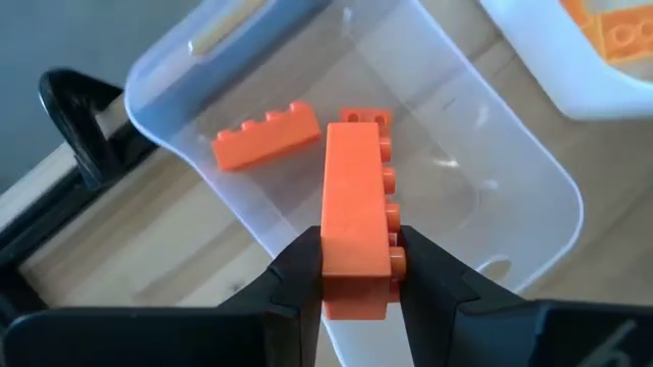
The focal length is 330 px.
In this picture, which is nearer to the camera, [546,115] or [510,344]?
[510,344]

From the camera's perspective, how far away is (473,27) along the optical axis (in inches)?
8.88

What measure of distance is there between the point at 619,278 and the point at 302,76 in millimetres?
259

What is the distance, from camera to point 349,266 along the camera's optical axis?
8.6cm

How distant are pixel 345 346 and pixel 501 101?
19.9 centimetres

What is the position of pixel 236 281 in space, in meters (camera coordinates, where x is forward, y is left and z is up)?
(0.231, 0.065, -0.067)

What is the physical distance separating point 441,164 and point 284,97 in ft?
0.39

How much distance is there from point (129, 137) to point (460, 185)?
0.22 metres

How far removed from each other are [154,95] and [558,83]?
0.24m

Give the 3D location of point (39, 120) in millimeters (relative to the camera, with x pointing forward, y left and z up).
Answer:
(231, 205, 47)

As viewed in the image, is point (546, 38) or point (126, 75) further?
point (126, 75)

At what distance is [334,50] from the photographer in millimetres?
226

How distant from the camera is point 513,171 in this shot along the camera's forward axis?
0.23 meters

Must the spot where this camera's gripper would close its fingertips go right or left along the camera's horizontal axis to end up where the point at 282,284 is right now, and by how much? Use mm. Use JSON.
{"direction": "left", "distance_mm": 20}

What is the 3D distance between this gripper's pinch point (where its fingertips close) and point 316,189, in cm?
12.1

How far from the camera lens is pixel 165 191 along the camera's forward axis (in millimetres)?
231

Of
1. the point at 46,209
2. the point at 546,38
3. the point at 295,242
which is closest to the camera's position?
the point at 295,242

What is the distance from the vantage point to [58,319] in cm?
3.4

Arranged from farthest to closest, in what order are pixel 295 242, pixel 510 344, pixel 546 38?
pixel 546 38, pixel 295 242, pixel 510 344

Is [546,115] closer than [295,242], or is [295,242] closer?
[295,242]

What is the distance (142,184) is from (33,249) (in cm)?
8.9

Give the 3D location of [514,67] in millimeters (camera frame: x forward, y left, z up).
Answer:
(226, -128, 82)

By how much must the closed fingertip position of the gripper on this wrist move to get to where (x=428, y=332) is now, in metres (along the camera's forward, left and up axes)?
(-0.036, -0.012, -0.014)

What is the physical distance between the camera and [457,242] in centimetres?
22.8

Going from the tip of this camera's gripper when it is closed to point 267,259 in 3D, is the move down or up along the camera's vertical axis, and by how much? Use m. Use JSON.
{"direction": "down", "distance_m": 0.032}

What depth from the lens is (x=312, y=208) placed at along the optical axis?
0.749 ft

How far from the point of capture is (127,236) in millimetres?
232
